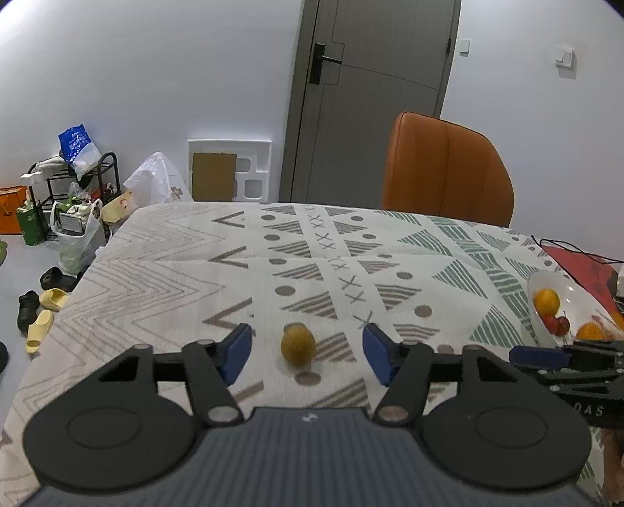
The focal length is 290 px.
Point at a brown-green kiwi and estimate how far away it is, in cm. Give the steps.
Pixel: (298, 345)
Edge pixels: (280, 345), (315, 345)
Size in the image = 315 - 280 = 35 px
Physical size: about 2.4 cm
Depth = focal length * physical size / size in the image = 290 * 2.4 / 35 = 19.9 cm
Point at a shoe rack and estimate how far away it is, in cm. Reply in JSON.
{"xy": [78, 183], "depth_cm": 122.6}
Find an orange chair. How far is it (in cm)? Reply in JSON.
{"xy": [444, 172], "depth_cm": 70.1}
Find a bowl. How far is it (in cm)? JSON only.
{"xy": [536, 281], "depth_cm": 28.3}
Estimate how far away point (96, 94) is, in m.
1.095
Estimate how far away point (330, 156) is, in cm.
155.6
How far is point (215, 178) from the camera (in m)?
1.480
